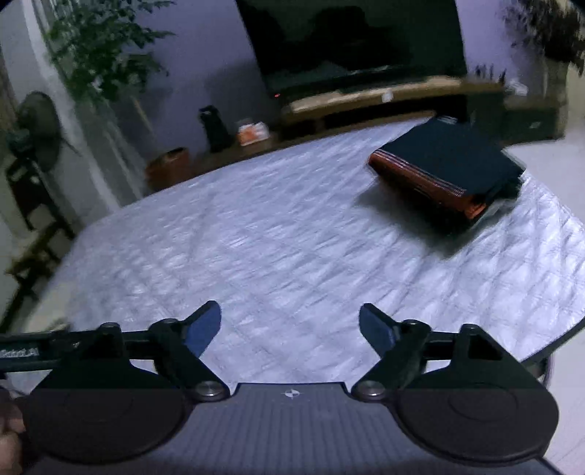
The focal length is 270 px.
estimated depth of the point at (150, 78) ... 117.7 cm
camera range to the point at (203, 69) ... 118.7 cm
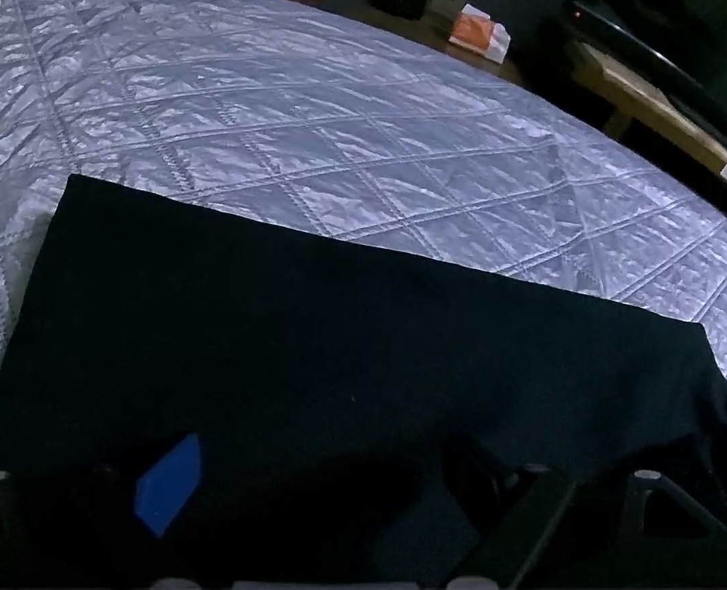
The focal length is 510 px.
estimated depth of the point at (166, 105) ... 28.1 cm
camera range to the point at (703, 214) ... 50.5 cm
